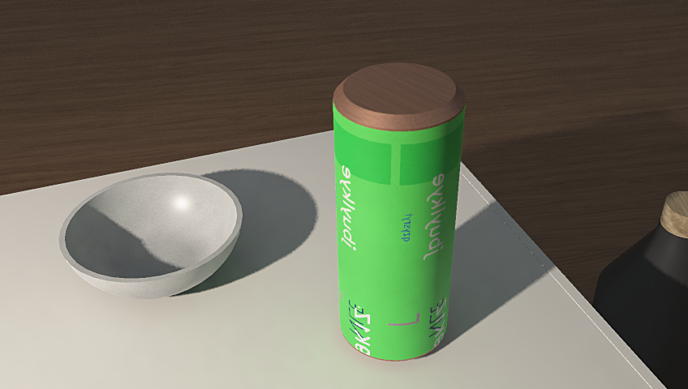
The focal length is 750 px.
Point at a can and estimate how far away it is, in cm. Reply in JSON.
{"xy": [396, 206], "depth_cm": 30.2}
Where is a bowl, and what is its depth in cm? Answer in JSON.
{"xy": [152, 234], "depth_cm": 43.5}
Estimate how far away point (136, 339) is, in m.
0.374
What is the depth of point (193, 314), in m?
0.388
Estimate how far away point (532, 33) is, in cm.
146.5
